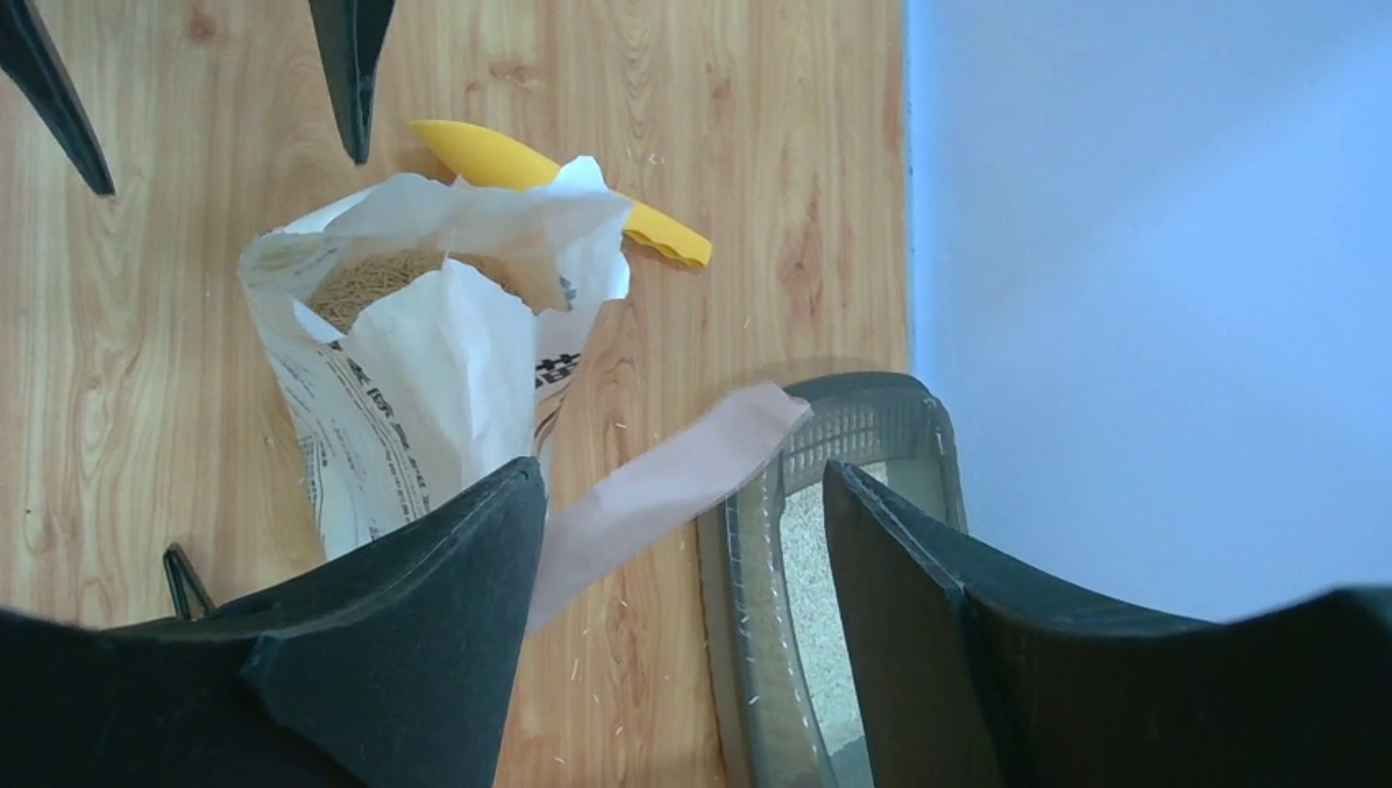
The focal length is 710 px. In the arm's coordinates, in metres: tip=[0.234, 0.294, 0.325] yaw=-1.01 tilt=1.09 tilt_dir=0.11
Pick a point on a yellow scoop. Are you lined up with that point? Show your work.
Yellow scoop: pixel (489, 160)
Where the gripper would land if lowered vertically: (330, 448)
Offset right in the picture ≈ 0.065 m
Offset up in the picture ≈ 0.159 m
Picture right, in the arm's axes = (cos(yaw), sin(yaw)) = (cos(-1.01), sin(-1.01)) = (0.532, -0.847)
Picture up, in the arm's axes = (-sin(yaw), cos(yaw)) = (0.847, 0.532)
Move = offset right × picture right + offset up × picture up = 0.065 × (0.532, -0.847) + 0.159 × (0.847, 0.532) = (0.169, 0.030) m
New position = tip + move = (0.234, 0.294) + (0.169, 0.030) = (0.403, 0.324) m
Length of the move = √(0.169² + 0.030²) = 0.172 m
Lined up (within 0.02 m)? 0.172 ≥ 0.02, so no
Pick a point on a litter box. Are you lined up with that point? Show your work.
Litter box: pixel (877, 427)
Where the gripper would land if lowered vertically: (330, 448)
Offset right in the picture ≈ 0.384 m
Offset up in the picture ≈ 0.008 m
Picture right, in the arm's axes = (cos(yaw), sin(yaw)) = (cos(-1.01), sin(-1.01)) = (0.532, -0.847)
Picture up, in the arm's axes = (-sin(yaw), cos(yaw)) = (0.847, 0.532)
Move = offset right × picture right + offset up × picture up = 0.384 × (0.532, -0.847) + 0.008 × (0.847, 0.532) = (0.211, -0.321) m
New position = tip + move = (0.234, 0.294) + (0.211, -0.321) = (0.445, -0.027) m
Length of the move = √(0.211² + (-0.321)²) = 0.384 m
Lined up (within 0.02 m)? 0.384 ≥ 0.02, so no
